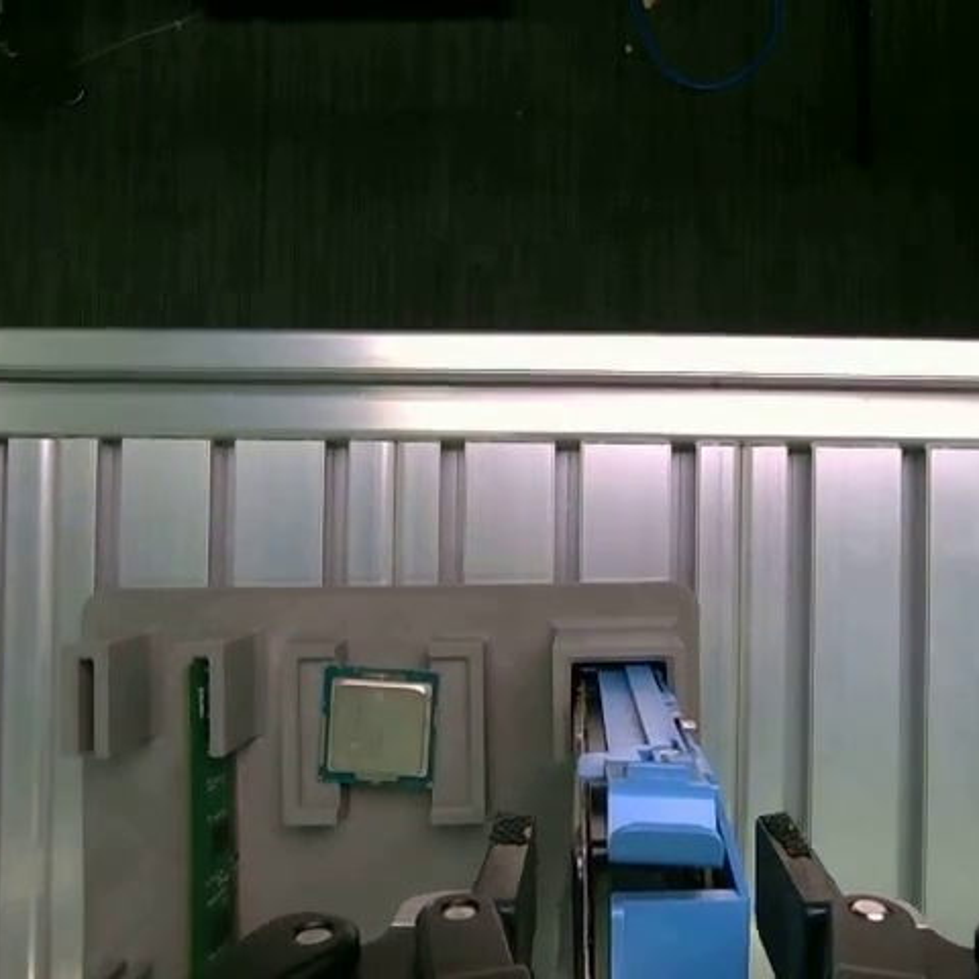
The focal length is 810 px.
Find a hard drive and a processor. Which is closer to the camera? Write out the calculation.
Hard drive: pixel (651, 806), depth ≈ 11.4 cm
Processor: pixel (376, 727), depth ≈ 25.3 cm
Comparison: 11.4 < 25.3
Answer: hard drive
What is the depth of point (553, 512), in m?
0.28
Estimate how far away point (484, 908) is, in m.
0.10
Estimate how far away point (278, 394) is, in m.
0.28
